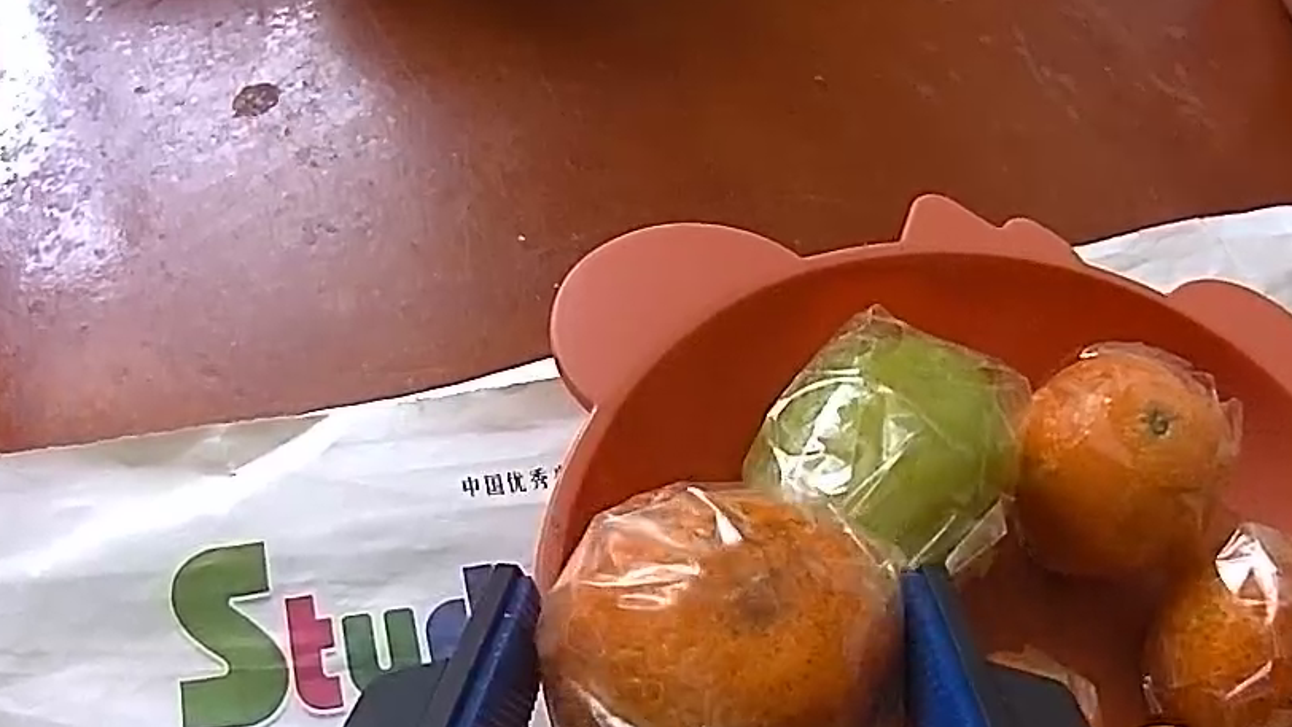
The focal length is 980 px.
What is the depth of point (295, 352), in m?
0.178
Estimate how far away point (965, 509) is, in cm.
13.5
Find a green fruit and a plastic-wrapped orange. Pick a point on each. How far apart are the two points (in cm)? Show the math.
Green fruit: at (896, 425), depth: about 13.7 cm
Plastic-wrapped orange: at (1127, 446), depth: about 14.4 cm
Difference in the image plane: about 3.9 cm
Depth difference = 14.4 - 13.7 = 0.7 cm
Straight-line distance = sqrt(difference in the image plane^2 + depth difference^2) = sqrt(3.9^2 + 0.7^2) = 4.0 cm
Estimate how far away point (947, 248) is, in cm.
17.8
